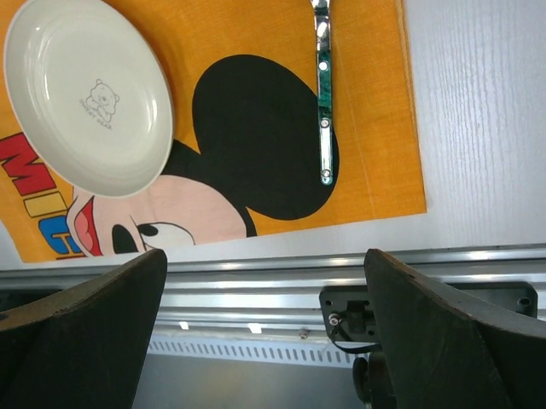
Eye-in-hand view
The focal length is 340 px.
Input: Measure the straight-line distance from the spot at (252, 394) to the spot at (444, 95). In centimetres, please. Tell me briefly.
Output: 45.2 centimetres
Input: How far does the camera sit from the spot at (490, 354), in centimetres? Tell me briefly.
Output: Around 6.6 centimetres.
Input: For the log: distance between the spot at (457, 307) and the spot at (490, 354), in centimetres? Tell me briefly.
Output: 1.8 centimetres
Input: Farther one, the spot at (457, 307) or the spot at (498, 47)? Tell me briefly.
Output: I think the spot at (498, 47).
